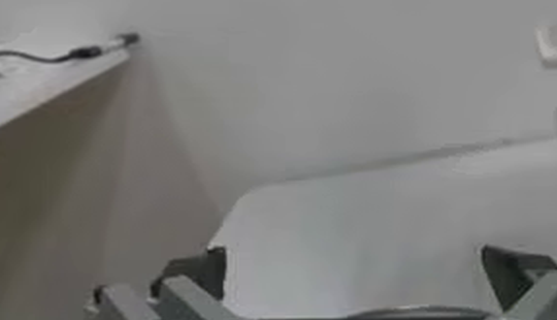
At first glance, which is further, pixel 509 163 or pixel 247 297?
pixel 509 163

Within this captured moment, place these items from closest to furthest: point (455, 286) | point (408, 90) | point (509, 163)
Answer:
1. point (455, 286)
2. point (509, 163)
3. point (408, 90)

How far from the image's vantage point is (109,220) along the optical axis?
34.66 inches

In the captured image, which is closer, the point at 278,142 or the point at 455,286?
the point at 455,286

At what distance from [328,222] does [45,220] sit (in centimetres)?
44.3

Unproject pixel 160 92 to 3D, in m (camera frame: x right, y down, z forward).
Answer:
(-0.145, -0.085, 0.795)

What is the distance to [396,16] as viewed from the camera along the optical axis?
2.271 ft

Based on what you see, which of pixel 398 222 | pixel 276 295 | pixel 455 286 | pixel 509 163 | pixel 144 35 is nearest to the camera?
pixel 455 286

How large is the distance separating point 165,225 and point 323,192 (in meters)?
0.247

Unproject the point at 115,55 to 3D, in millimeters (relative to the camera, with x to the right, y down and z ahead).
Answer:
(-187, -122, 742)

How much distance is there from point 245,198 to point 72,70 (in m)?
0.246

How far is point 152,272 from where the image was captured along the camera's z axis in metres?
0.896

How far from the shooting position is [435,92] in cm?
71.4

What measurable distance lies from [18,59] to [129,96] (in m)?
0.135

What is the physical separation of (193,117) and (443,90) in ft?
1.004

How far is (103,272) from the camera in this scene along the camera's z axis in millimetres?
913

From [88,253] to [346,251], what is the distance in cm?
45.3

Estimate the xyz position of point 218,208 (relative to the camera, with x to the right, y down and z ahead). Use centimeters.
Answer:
(-7.6, 6.1, 83.8)

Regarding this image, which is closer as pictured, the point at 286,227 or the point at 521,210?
the point at 521,210

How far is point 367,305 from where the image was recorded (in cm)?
50.3

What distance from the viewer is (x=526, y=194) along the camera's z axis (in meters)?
0.595

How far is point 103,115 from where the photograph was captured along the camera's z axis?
2.704ft

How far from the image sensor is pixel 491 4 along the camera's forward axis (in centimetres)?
66.2
